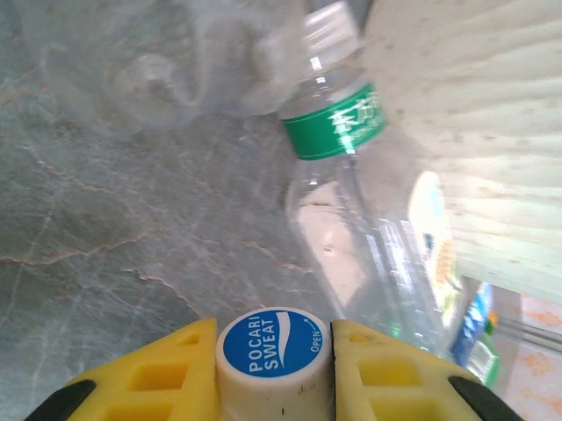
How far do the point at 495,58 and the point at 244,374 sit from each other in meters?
0.150

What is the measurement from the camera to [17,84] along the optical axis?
9.0 cm

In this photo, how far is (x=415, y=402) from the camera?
0.056 m

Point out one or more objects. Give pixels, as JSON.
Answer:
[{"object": "clear green-label bottle", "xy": [338, 132]}, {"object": "crumpled clear bottle", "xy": [149, 61]}]

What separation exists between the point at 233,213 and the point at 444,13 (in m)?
0.132

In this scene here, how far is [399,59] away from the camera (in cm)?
17.0

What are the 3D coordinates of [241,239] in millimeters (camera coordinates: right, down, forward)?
(-16, 12, 151)

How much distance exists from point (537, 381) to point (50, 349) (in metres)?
0.950

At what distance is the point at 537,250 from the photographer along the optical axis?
0.500ft

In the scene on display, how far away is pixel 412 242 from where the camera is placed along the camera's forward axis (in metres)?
0.138

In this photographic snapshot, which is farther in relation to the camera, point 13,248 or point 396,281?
point 396,281

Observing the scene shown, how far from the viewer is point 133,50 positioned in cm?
6.7

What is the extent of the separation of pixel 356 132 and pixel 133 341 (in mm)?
111

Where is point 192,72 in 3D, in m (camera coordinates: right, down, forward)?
(-0.017, -0.027, 0.068)

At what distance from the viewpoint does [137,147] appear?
0.375 feet

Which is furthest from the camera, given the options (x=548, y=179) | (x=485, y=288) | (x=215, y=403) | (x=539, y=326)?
(x=539, y=326)

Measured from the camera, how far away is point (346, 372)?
0.064 m

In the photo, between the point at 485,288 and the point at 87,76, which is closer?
the point at 87,76
